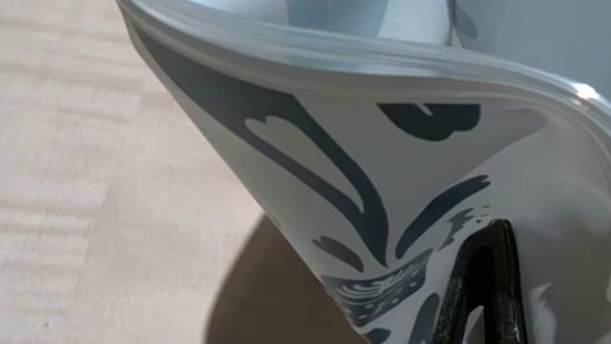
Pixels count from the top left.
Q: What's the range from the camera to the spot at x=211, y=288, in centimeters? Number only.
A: 24.2
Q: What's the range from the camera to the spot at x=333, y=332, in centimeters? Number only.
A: 23.5
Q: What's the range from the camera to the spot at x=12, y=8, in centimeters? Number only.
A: 29.4
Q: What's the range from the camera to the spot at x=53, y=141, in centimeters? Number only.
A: 26.7
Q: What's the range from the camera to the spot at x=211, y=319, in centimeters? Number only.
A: 23.6
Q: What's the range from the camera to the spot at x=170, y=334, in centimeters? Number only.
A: 23.3
